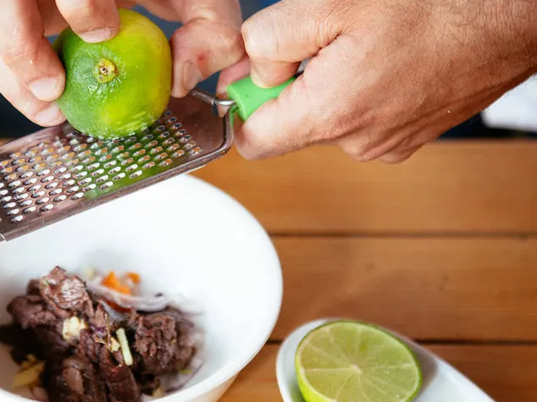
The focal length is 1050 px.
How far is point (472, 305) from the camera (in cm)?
50.7
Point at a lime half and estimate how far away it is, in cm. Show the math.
Pixel: (356, 374)
Edges: (295, 355), (417, 393)
Size in pixels = √((417 - 295)² + (393 - 355)²) = 128 px
Physical size ≈ 5.3 cm
Distance = focal length × physical size / size in pixels = 1050 × 5.3 / 128 = 43.5 cm
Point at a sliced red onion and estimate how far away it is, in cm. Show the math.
Pixel: (129, 299)
Edges: (86, 285), (167, 305)
Size in pixels = √((167 - 86)² + (305 - 285)²) = 83 px
Physical size ≈ 3.7 cm
Distance = focal length × physical size / size in pixels = 1050 × 3.7 / 83 = 46.8 cm
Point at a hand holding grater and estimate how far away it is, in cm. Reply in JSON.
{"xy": [88, 167], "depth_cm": 43.0}
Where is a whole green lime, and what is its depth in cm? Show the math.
Pixel: (116, 78)
Edges: (76, 129), (157, 26)
Size in pixels = √((157 - 76)² + (129 - 26)²) = 131 px
Physical size ≈ 5.2 cm
Distance = focal length × physical size / size in pixels = 1050 × 5.2 / 131 = 41.7 cm
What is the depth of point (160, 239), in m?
0.492
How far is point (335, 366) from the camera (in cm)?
43.8
